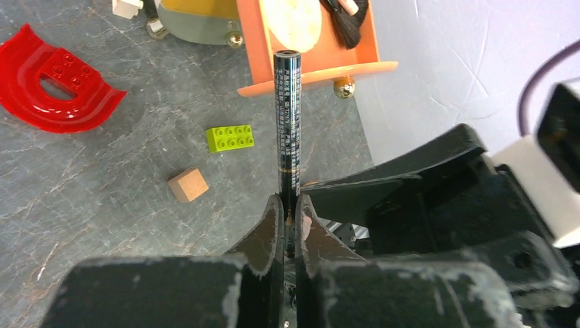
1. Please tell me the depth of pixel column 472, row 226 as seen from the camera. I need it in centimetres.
Pixel column 472, row 226 sits about 15.3 cm away.
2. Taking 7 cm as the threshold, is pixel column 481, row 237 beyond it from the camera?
yes
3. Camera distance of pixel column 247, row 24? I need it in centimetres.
I'd estimate 24.0 cm.
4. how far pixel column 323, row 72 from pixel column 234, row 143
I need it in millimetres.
It's about 209 mm.
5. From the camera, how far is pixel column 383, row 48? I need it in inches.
The camera is 25.9 in from pixel column 383, row 48.
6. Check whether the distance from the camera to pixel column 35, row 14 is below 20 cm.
no
